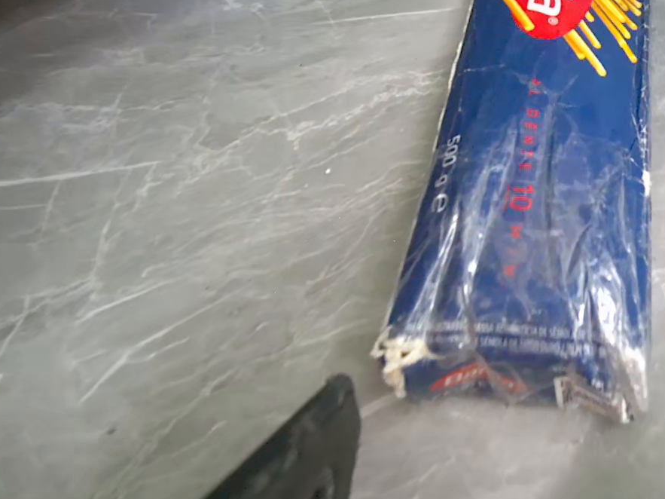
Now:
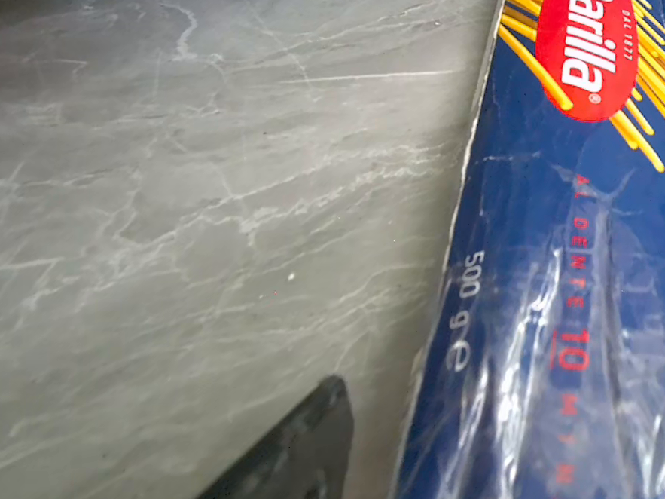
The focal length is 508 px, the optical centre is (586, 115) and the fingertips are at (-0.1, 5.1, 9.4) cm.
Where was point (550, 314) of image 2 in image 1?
[506, 175]
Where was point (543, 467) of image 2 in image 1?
[495, 267]
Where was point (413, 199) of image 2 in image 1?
[419, 112]
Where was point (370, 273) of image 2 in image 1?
[387, 167]
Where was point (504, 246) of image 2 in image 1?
[474, 130]
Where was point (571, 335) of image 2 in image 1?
[520, 188]
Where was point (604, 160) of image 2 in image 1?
[555, 68]
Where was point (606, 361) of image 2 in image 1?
[543, 204]
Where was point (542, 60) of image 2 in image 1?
out of view
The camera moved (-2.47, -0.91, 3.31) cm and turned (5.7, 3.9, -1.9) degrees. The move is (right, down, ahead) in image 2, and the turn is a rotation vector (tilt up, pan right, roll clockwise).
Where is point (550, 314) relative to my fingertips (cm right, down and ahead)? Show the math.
Match in image 1: (506, 175)
Lens distortion: small
Without the rotation = (506, 175) rotated by (-5.7, -3.9, 1.9) degrees = (466, 225)
Disparity in y = 225 - 314 = -89 px
Pixels from centre = 225 - 115 = 110 px
Depth = (focal length * move down - pixels from centre * move ahead) / disparity = (508 * (-0.91) - 110 * 3.31) / (-89) = (-462.28 - 364.1) / (-89) = -826.38 / (-89) = 9.3 cm
Right of the camera ≈ -0.7 cm
Down from the camera ≈ 3.4 cm
Offset = (right, down, depth) - fingertips = (-0.7, 3.4, 9.3) - (-0.1, 5.1, 9.4) = (-0.6, -1.7, -0.1) cm
Is that point where the fingertips would close? maybe
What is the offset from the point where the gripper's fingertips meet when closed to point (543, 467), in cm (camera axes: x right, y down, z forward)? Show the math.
Match in image 1: (495, 267)
Lens distortion: small
Without the rotation = (495, 267) rotated by (-5.7, -3.9, 1.9) degrees = (449, 323)
Disparity in y = 323 - 467 = -144 px
Pixels from centre = 323 - 115 = 208 px
Depth = (focal length * move down - pixels from centre * move ahead) / disparity = (508 * (-0.91) - 208 * 3.31) / (-144) = (-462.28 - 688.48) / (-144) = -1150.76 / (-144) = 8.0 cm
Right of the camera ≈ -0.7 cm
Down from the camera ≈ 5.2 cm
Offset = (right, down, depth) - fingertips = (-0.7, 5.2, 8.0) - (-0.1, 5.1, 9.4) = (-0.6, 0.1, -1.4) cm
Is that point where the fingertips would close? yes
